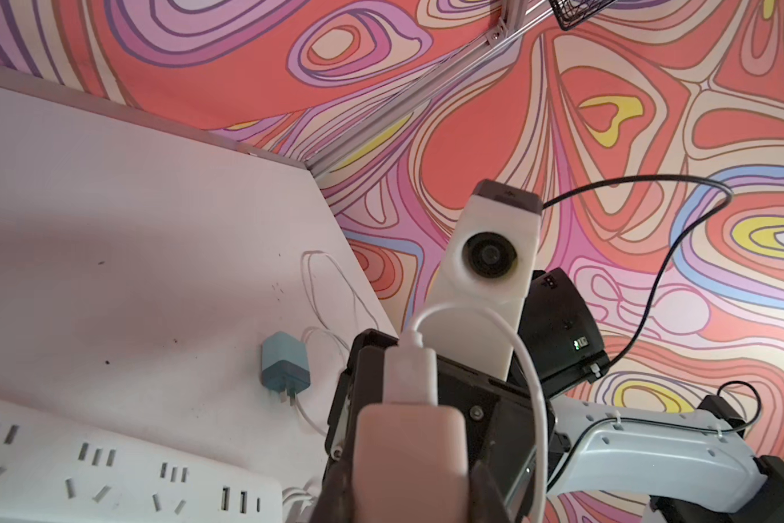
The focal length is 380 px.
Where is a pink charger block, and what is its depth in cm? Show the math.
Position in the image: (410, 496)
Endpoints: (357, 510), (469, 503)
Size in pixels = sqrt((469 - 357)**2 + (510 - 503)**2) = 112 px
Real size ~ 2.4 cm
Depth = focal length * real size / size in pixels = 380 * 2.4 / 112 = 8.1 cm
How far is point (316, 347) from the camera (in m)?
0.46
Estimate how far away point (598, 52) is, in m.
0.69
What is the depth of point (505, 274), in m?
0.16
